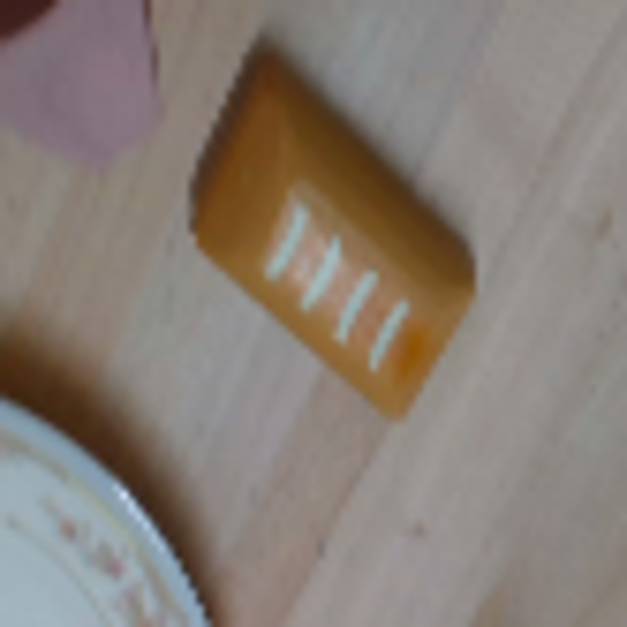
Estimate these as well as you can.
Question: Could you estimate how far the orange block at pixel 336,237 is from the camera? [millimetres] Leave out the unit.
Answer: 282

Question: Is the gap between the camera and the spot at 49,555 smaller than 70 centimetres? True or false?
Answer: True.

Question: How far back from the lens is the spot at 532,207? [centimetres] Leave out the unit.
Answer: 30.8

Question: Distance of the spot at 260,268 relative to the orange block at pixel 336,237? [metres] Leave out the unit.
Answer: 0.024

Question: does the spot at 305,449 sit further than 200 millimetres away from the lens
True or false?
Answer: True.

